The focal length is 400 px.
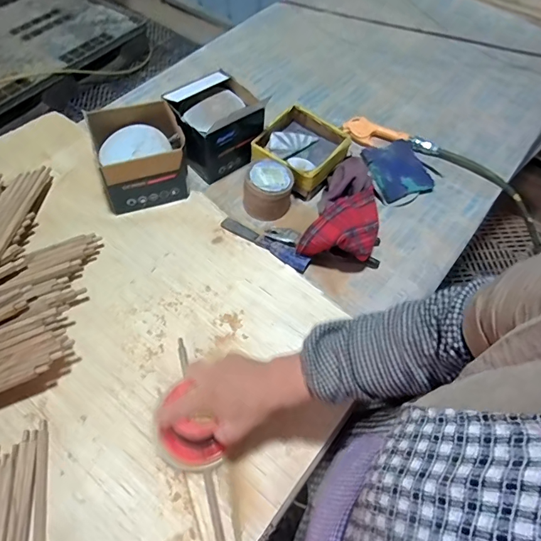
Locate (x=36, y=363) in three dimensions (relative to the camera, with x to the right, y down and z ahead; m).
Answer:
(-0.291, 0.116, 0.500)

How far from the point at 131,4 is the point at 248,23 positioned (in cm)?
171.4

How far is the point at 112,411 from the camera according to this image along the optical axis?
1.737 ft

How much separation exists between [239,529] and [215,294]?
31.1 centimetres

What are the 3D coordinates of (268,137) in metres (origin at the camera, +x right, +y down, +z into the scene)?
(-0.004, -0.239, 0.722)

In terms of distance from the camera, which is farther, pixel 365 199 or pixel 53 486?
pixel 365 199

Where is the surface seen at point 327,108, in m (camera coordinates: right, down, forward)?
(0.120, -0.341, 0.845)

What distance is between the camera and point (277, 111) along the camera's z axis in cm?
90.1

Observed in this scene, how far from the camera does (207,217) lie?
2.282 ft

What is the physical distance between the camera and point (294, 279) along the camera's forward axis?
645 millimetres

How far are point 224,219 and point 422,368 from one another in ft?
1.406

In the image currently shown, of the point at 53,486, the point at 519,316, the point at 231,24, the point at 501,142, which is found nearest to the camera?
the point at 519,316

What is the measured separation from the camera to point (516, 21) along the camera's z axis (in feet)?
3.289

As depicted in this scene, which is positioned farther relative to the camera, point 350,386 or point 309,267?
point 309,267

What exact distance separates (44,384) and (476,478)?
537mm

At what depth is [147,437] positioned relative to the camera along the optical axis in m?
0.516

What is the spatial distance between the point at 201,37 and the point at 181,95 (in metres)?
1.770

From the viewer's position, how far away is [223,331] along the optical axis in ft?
1.949

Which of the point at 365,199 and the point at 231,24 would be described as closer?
the point at 365,199

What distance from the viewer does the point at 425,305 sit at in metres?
0.364

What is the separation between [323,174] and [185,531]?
56.4 cm

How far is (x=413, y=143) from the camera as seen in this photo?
30.86 inches

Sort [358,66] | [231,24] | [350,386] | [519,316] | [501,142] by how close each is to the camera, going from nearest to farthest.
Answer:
1. [519,316]
2. [350,386]
3. [501,142]
4. [358,66]
5. [231,24]
